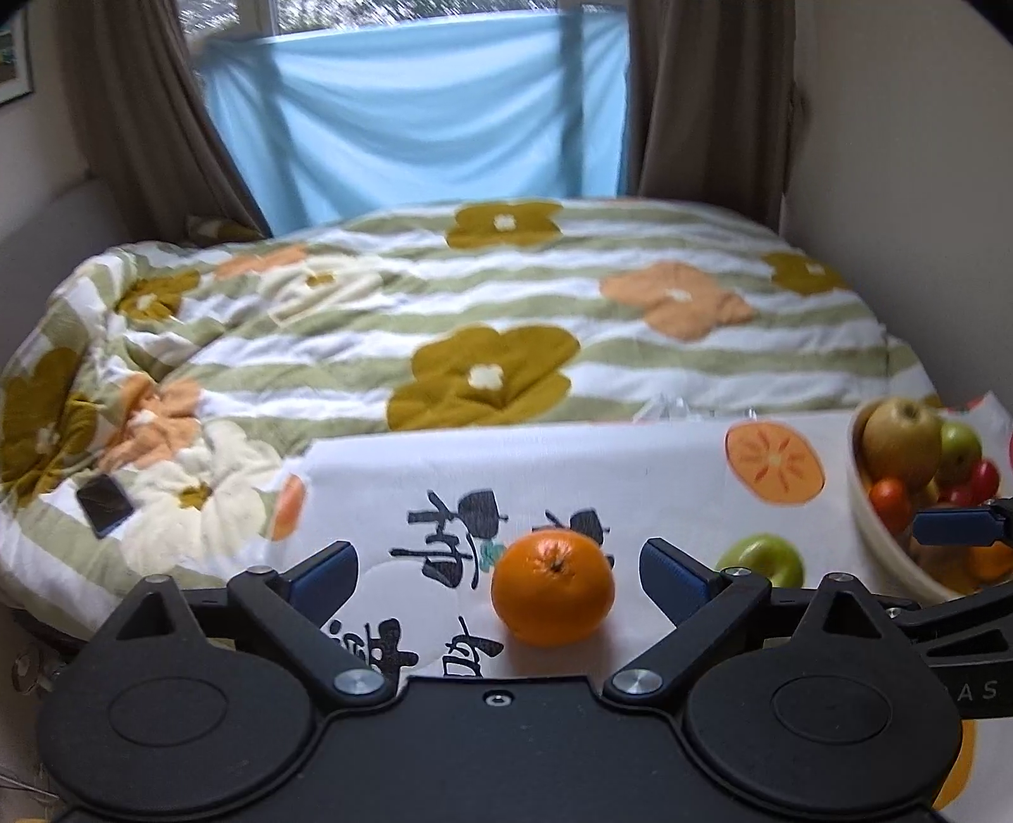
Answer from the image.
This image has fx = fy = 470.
Prompt: will need to grip the orange seen at (554, 587), how wide is it
Response: Approx. 6.0 cm.

Prompt: For the log: distance between the green apple seen at (768, 555) and the orange seen at (554, 587)?
Response: Approx. 11.2 cm.

